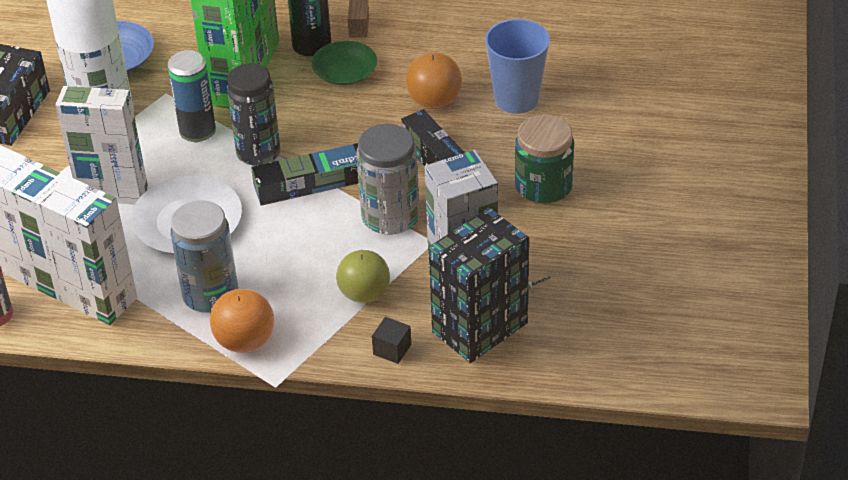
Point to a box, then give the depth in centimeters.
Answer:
[306,174], 245.2 centimeters

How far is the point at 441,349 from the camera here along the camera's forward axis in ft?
7.451

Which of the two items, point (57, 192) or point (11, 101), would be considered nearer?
point (57, 192)

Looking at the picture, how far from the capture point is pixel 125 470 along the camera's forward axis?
3.195 meters

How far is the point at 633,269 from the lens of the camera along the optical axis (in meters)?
2.359

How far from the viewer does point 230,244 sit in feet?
7.460

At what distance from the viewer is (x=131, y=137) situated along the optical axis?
2.398 m

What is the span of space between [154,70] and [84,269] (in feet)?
1.675

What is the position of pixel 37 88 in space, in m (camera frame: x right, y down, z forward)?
(-0.565, -0.221, 2.607)

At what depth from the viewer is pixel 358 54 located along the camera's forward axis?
2.672 meters

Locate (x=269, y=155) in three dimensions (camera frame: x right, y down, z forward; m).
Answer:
(-0.217, -0.119, 2.506)

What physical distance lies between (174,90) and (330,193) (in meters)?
0.263

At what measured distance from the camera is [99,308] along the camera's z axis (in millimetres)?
2300

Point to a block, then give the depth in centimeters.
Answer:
(391, 340), 223.6 centimeters

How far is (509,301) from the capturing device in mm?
2235

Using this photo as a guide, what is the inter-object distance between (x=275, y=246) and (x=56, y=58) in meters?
0.542

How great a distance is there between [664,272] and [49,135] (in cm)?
90.9

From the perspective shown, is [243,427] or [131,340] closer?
[131,340]

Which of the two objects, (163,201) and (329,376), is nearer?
(329,376)
